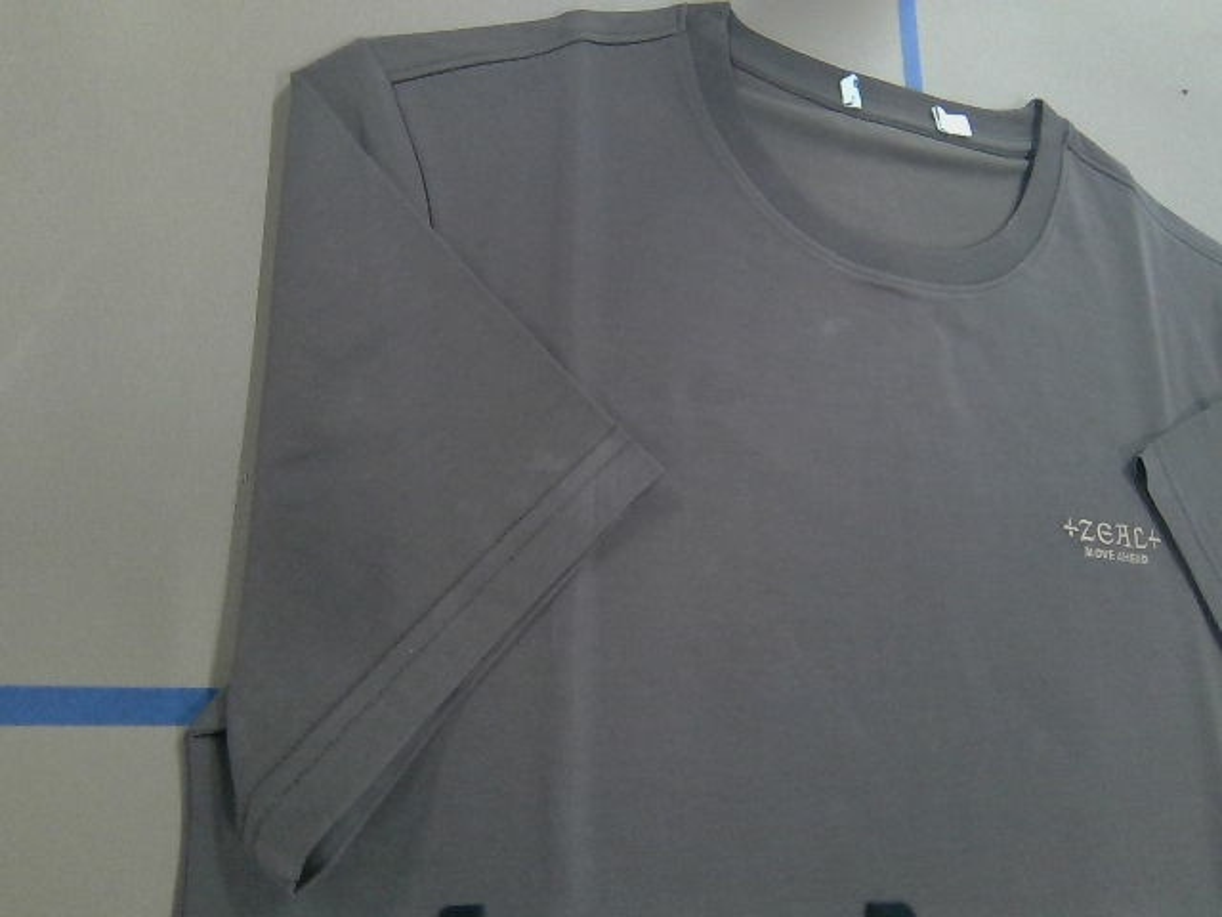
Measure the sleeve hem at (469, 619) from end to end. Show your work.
True size ≈ 16.9 cm
Endpoints: (262, 863), (627, 433)
Size in the image = √((627 - 262)² + (863 - 433)²) = 564 px
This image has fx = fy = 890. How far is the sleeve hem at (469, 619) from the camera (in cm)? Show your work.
Distance = focal length · true size / size in the image = 890 · 16.9 / 564 = 26.7 cm
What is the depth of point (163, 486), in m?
0.257
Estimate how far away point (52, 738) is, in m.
0.233
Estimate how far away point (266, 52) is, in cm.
30.1
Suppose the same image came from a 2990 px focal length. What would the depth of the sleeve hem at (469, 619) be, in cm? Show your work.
Distance = focal length · true size / size in the image = 2990 · 16.9 / 564 = 89.6 cm
